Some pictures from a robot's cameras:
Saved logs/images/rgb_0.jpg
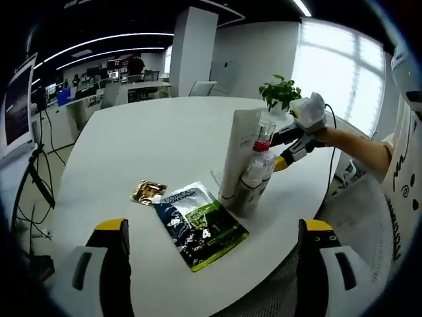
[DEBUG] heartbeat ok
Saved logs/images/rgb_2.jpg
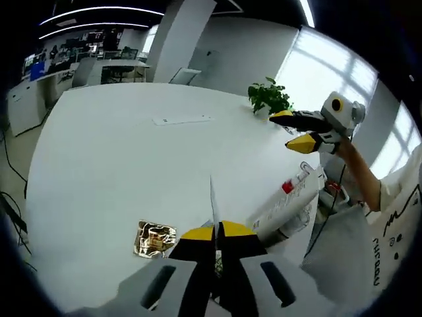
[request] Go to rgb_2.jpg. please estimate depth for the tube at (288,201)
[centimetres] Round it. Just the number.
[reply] 15
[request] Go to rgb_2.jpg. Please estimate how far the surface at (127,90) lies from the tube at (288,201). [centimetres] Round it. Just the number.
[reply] 84
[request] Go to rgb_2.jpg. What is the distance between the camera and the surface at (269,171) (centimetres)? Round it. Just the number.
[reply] 45
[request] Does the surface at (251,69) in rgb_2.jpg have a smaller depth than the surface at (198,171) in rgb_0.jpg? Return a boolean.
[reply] False
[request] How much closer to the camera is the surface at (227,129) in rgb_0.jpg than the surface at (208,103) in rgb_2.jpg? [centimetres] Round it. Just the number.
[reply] 22
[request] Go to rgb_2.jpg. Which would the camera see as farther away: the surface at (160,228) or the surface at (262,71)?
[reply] surface at (262,71)
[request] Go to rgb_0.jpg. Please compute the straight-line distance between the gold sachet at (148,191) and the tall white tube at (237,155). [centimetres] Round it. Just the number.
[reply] 20
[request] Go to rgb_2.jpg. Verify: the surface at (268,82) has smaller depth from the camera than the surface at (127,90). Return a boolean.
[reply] False
